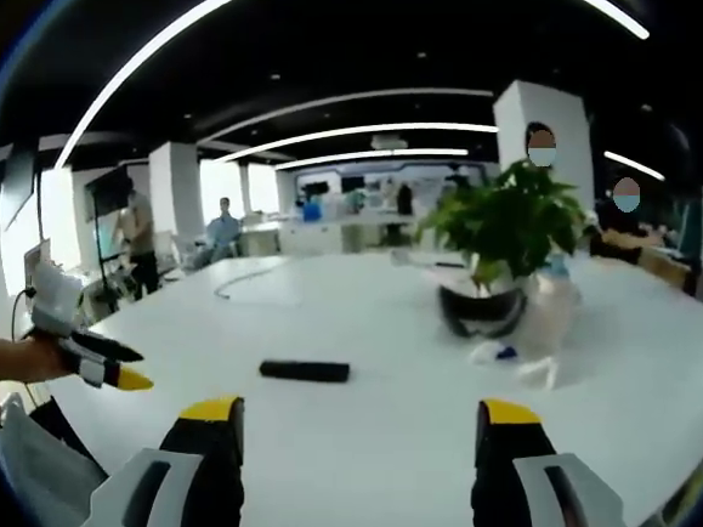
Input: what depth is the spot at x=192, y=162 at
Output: The depth is 3.94 m.
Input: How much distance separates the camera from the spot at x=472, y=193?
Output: 0.47 m or so.
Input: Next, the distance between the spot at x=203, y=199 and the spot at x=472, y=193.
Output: ~5.41 m
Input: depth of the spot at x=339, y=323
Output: It's roughly 0.54 m from the lens.
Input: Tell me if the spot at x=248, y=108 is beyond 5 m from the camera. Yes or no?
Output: No
